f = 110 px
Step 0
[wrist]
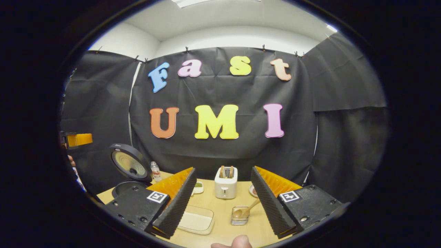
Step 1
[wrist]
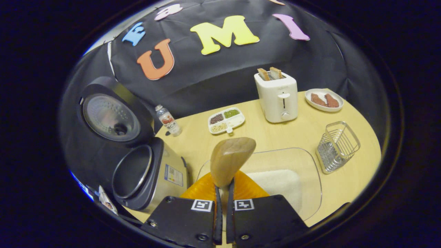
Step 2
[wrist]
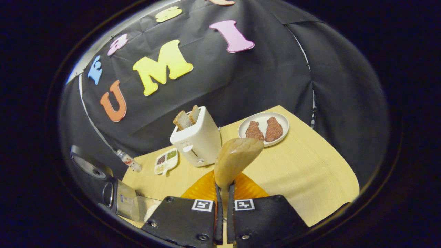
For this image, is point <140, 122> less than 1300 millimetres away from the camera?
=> Yes
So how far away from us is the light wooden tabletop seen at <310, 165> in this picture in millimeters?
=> Roughly 212 millimetres from the viewpoint.
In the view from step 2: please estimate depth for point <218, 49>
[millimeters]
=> 469 millimetres, roughly.
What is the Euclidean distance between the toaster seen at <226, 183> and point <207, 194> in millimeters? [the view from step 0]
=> ~201 millimetres
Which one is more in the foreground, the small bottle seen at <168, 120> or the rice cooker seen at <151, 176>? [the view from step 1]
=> The rice cooker is closer.
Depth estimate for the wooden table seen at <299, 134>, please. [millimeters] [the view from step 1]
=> Depth: 295 millimetres.
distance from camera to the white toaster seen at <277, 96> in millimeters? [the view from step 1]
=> It's about 298 millimetres away.
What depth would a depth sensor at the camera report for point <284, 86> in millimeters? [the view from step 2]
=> It's about 589 millimetres away.
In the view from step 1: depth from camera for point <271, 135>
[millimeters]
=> 343 millimetres, roughly.
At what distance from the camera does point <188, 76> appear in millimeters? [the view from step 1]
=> 606 millimetres.
